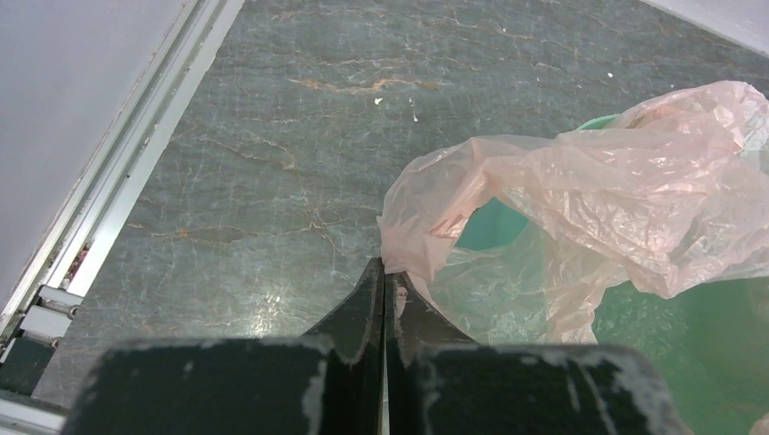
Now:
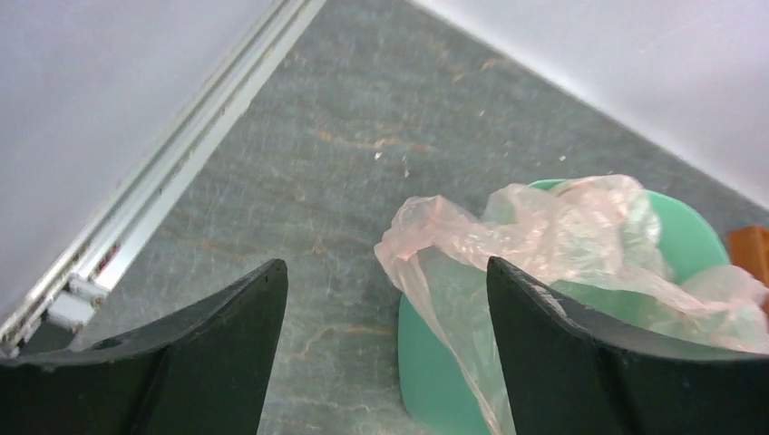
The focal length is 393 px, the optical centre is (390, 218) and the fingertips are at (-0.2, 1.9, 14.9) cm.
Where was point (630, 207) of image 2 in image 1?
[746, 132]
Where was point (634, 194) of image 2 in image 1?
[750, 109]
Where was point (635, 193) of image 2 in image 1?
[751, 107]
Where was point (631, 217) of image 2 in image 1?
[747, 146]
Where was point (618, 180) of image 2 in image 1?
[726, 90]
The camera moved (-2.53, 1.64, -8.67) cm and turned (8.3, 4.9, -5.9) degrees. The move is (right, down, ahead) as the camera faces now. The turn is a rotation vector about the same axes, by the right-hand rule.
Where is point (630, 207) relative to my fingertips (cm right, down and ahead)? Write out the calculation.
Same point in image 1: (746, 132)
Lens distortion: small
Without the rotation = (746, 132) rotated by (-8.3, -4.9, 5.9) degrees = (688, 226)
Shift in x = 688 - 630 = 58 px
Pixels from centre = 688 - 390 = 298 px
Depth = (focal length * move right - pixels from centre * move ahead) / shift = (393 * (-2.53) - 298 * (-8.67)) / 58 = (-994.29 - (-2583.66)) / 58 = 1589.37 / 58 = 27.4 cm
Right of the camera ~ 16.9 cm
Down from the camera ~ -0.7 cm
Offset = (right, down, depth) - fingertips = (16.9, -0.7, 27.4) - (-0.2, 1.9, 14.9) = (17.1, -2.6, 12.5) cm
Would the fingertips close on that exact spot? no
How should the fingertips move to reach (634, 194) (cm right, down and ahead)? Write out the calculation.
Same point in image 1: (750, 109)
Lens distortion: small
Without the rotation = (750, 109) rotated by (-8.3, -4.9, 5.9) degrees = (691, 206)
Shift in x = 691 - 634 = 57 px
Pixels from centre = 691 - 390 = 301 px
Depth = (focal length * move right - pixels from centre * move ahead) / shift = (393 * (-2.53) - 301 * (-8.67)) / 57 = (-994.29 - (-2609.67)) / 57 = 1615.38 / 57 = 28.3 cm
Right of the camera ~ 17.7 cm
Down from the camera ~ -1.8 cm
Offset = (right, down, depth) - fingertips = (17.7, -1.8, 28.3) - (-0.2, 1.9, 14.9) = (17.9, -3.7, 13.4) cm
Would the fingertips close on that exact spot? no
